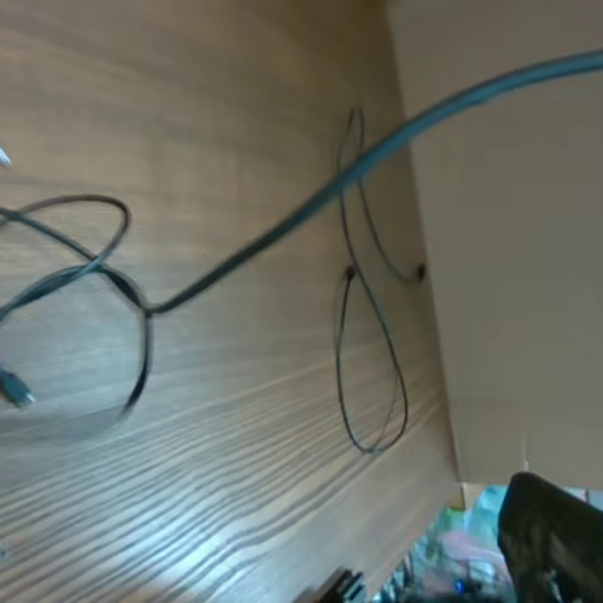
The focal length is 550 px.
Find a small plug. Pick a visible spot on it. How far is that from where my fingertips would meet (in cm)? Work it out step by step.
Where the fingertips would meet: pixel (241, 495), depth ≈ 9.5 cm
Small plug: pixel (17, 392), depth ≈ 31.7 cm
Forward = object depth - fingertip depth = 31.7 - 9.5 = 22.2 cm
Right of the fingertips ≈ -13.3 cm
Down from the fingertips ≈ 1.9 cm
Distance = √(forward² + right² + down²) = √(22.2² + (-13.3)² + 1.9²) = 25.9 cm
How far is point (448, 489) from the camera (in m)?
0.857
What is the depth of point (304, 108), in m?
0.623
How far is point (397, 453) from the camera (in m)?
0.718
